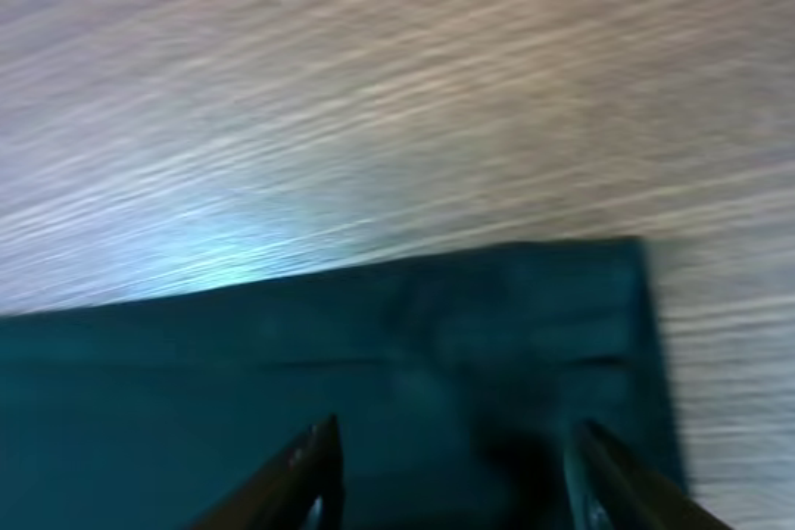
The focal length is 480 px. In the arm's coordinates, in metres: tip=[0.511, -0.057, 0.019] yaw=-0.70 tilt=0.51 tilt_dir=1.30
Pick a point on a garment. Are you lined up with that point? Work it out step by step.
Garment: at (467, 348)
Going straight down, the gripper lands at: (489, 403)
Error right in the image ≈ -0.006 m
Error up in the image ≈ 0.015 m
Image right, in the arm's axes = (cos(yaw), sin(yaw)) = (cos(-0.70), sin(-0.70)) = (0.765, -0.644)
Image up, in the arm's axes = (-sin(yaw), cos(yaw)) = (0.644, 0.765)
Move = error right × image right + error up × image up = -0.006 × (0.765, -0.644) + 0.015 × (0.644, 0.765) = (0.005, 0.015) m
Goal = tip + move = (0.511, -0.057) + (0.005, 0.015) = (0.516, -0.042) m
Distance to move = √(0.005² + 0.015²) = 0.016 m
Lined up (within 0.02 m)? 0.016 < 0.02, so yes
